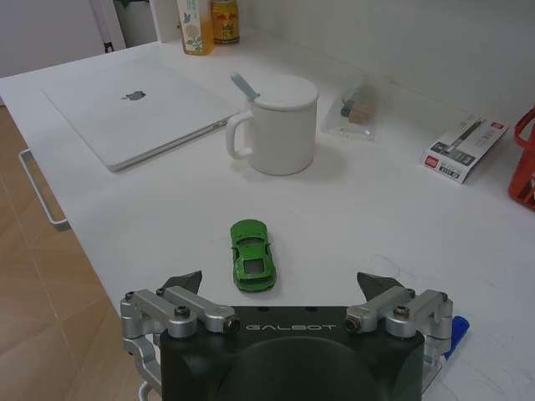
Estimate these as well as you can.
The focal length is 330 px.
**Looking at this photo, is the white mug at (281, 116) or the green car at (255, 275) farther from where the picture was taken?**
the white mug

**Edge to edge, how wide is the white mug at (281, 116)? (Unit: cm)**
10.3 centimeters

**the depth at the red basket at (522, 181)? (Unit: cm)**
36.2 centimeters

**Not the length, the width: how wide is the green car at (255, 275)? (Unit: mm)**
35 millimeters

